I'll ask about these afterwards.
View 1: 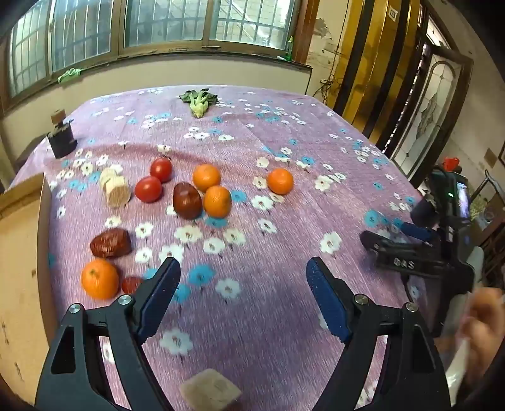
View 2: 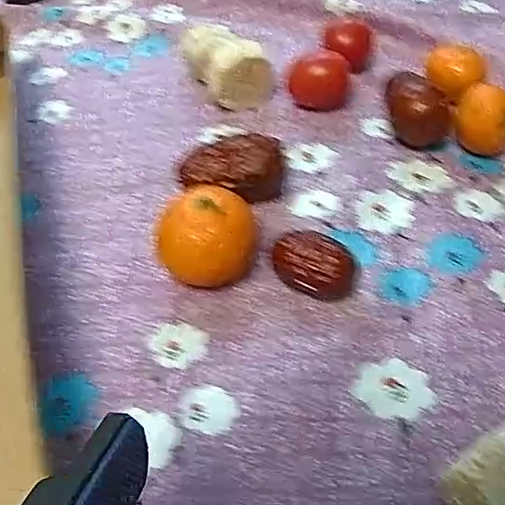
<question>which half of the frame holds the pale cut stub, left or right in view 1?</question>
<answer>Left</answer>
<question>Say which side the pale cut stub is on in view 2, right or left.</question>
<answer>Right</answer>
